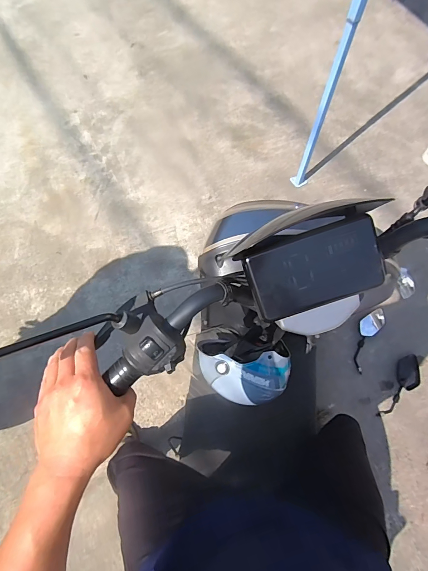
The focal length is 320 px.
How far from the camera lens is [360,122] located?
1545 millimetres

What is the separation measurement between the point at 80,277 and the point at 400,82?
5.765 feet

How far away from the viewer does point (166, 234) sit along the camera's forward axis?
1419 mm

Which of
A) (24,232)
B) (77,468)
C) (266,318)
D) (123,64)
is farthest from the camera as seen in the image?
(123,64)

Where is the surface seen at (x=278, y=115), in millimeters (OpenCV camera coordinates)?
(314, -822, 1568)

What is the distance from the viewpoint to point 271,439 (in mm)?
882

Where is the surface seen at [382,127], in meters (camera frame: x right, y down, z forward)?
(0.789, -0.736, 1.519)

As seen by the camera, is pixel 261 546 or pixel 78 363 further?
pixel 261 546

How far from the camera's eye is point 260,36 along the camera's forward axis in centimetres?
178.8

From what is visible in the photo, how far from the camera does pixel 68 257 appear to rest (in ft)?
4.50

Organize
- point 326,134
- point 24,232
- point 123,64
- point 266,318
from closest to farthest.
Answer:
point 266,318 < point 24,232 < point 326,134 < point 123,64

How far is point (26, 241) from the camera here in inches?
54.35

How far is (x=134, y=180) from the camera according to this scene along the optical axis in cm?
151.3

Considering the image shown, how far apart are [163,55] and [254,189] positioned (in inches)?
37.74

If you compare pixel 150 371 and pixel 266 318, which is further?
pixel 266 318

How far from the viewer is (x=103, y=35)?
5.867 ft

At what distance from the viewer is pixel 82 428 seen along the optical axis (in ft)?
1.07

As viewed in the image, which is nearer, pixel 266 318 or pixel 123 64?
pixel 266 318

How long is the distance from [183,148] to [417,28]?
1.47m

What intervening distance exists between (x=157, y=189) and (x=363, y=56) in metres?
1.34

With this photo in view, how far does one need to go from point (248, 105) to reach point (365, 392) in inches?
55.12

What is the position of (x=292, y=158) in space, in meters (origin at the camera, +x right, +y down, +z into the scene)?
(0.375, -0.605, 1.543)

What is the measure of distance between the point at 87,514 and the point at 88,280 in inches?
32.16
